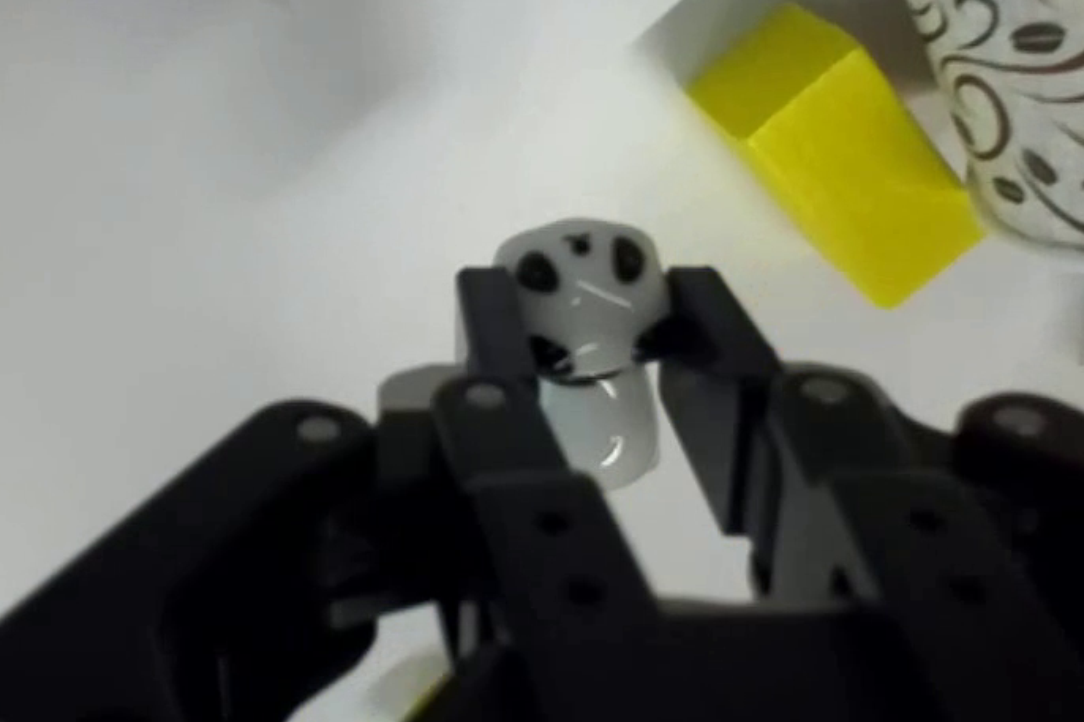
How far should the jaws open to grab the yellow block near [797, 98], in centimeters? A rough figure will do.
Roughly 3 cm.
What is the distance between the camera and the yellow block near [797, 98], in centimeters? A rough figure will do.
Roughly 22 cm.
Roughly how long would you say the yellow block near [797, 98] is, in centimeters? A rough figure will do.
Roughly 6 cm.
